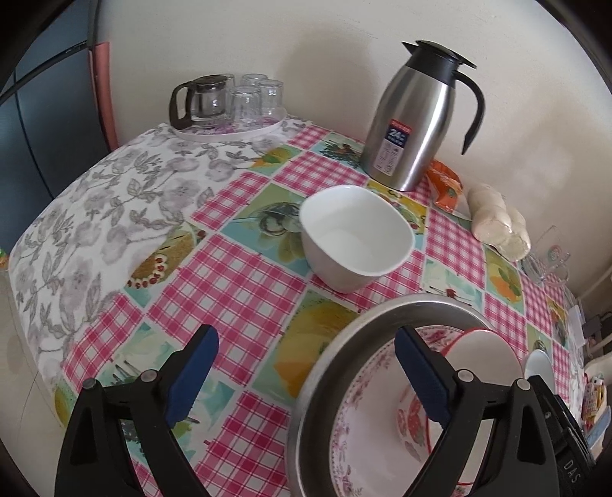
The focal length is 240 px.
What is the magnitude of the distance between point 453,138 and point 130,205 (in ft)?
2.044

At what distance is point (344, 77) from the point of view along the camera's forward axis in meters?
0.398

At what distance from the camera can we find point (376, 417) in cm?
14.7

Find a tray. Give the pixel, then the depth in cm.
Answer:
(229, 130), 39.6 cm

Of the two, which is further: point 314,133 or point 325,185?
point 314,133

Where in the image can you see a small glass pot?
[202, 101]

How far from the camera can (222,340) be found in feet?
0.640

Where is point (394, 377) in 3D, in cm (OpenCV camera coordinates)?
(7.3, 9.3, 16.6)

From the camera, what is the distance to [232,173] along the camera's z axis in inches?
13.06

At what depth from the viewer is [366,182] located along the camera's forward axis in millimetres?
373

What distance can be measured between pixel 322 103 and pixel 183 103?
32.1cm

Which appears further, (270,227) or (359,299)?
(270,227)

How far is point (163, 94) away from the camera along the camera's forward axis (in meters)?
0.598

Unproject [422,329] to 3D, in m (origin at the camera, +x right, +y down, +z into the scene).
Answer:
(0.094, 0.054, 0.167)

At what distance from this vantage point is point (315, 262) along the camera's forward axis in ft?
0.746

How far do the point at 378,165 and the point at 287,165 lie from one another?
15.5 cm

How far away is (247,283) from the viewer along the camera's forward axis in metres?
0.233

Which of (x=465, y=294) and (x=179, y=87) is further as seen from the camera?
(x=179, y=87)

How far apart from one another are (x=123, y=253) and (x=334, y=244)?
0.858 feet
